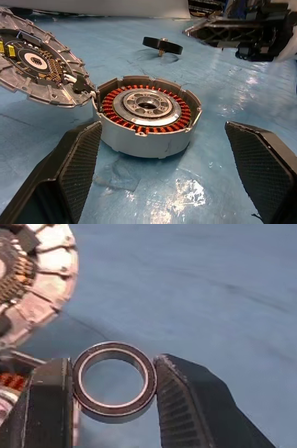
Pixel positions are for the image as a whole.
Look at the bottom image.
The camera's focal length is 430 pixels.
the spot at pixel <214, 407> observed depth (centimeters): 8.1
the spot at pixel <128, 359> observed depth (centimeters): 11.1
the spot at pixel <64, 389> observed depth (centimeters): 8.2
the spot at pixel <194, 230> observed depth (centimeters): 37.0
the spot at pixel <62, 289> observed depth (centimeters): 21.1
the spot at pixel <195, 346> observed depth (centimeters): 25.0
